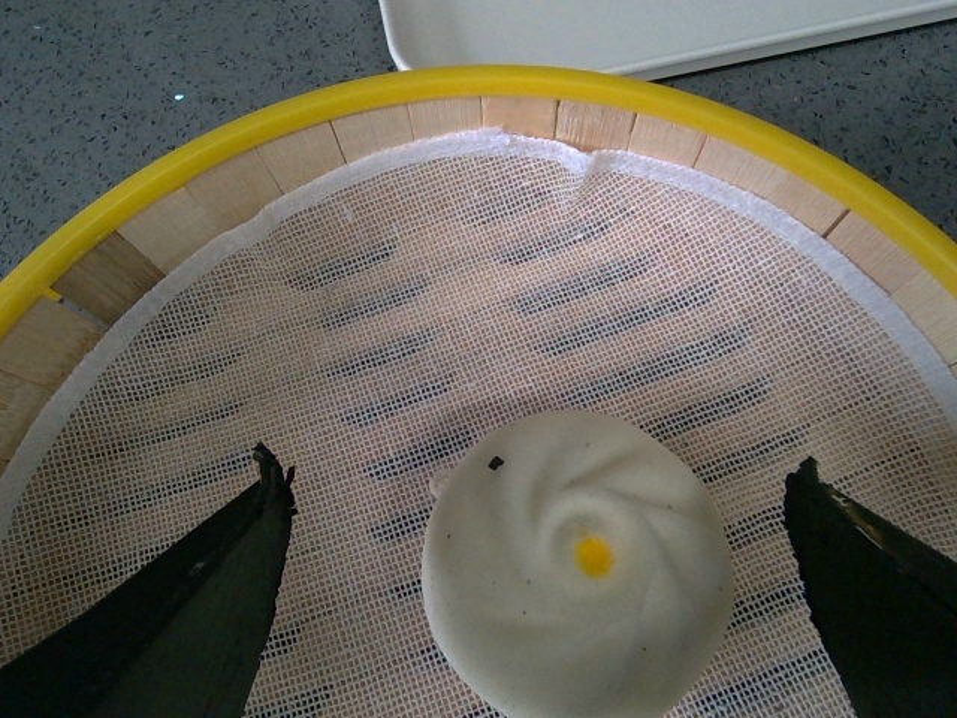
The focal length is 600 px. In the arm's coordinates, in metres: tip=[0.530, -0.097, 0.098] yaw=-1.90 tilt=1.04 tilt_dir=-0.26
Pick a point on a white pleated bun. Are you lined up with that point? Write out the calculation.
White pleated bun: pixel (577, 584)
Where the gripper would land if lowered straight down: (530, 493)
Gap right in the image ≈ 0.006 m
Gap up in the image ≈ -0.016 m
Image right, in the arm's axes = (cos(yaw), sin(yaw)) = (cos(-1.90), sin(-1.90)) = (-0.323, -0.946)
Image up, in the arm's axes = (-sin(yaw), cos(yaw)) = (0.946, -0.323)
Move = gap right * image right + gap up * image up = 0.006 * (-0.323, -0.946) + (-0.016) * (0.946, -0.323) = (-0.017, -0.001) m
Goal = tip + move = (0.530, -0.097) + (-0.017, -0.001) = (0.513, -0.098) m
Length of the move = sqrt((-0.017)^2 + (-0.001)^2) = 0.017 m
Lined up (within 0.02 m)? 0.017 < 0.02, so yes
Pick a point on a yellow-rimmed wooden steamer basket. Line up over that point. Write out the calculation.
Yellow-rimmed wooden steamer basket: pixel (196, 166)
Where the gripper would land if lowered straight down: (530, 493)
Gap right in the image ≈ -0.066 m
Gap up in the image ≈ 0.064 m
Image right, in the arm's axes = (cos(yaw), sin(yaw)) = (cos(-1.90), sin(-1.90)) = (-0.323, -0.946)
Image up, in the arm's axes = (-sin(yaw), cos(yaw)) = (0.946, -0.323)
Move = gap right * image right + gap up * image up = -0.066 * (-0.323, -0.946) + 0.064 * (0.946, -0.323) = (0.082, 0.042) m
Goal = tip + move = (0.530, -0.097) + (0.082, 0.042) = (0.612, -0.055) m
Length of the move = sqrt(0.082^2 + 0.042^2) = 0.092 m
Already lined up (within 0.02 m)? 0.092 >= 0.02, so no
